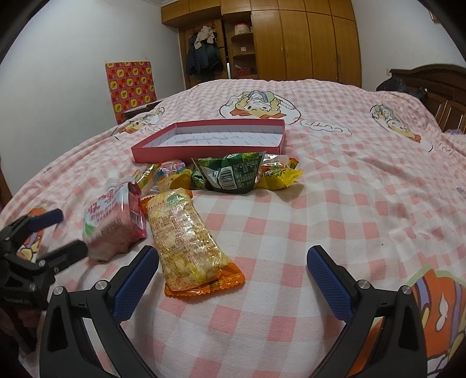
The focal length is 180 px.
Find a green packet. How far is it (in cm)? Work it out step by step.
Location: (233, 174)
Edges: (228, 155), (232, 193)
Size in the image = √((232 − 228)² + (193 − 155)²) = 38 px
Physical size ≈ 3.8 cm
Distance = focal length × physical size / size in the image = 180 × 3.8 / 38 = 18.0 cm
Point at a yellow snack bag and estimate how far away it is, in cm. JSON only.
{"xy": [191, 259], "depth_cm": 10.8}
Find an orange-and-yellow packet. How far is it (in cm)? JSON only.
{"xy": [229, 276], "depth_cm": 10.6}
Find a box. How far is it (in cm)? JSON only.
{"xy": [207, 138], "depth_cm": 38.0}
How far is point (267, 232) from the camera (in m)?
0.135
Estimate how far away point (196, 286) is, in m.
0.100
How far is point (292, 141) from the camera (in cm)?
32.4
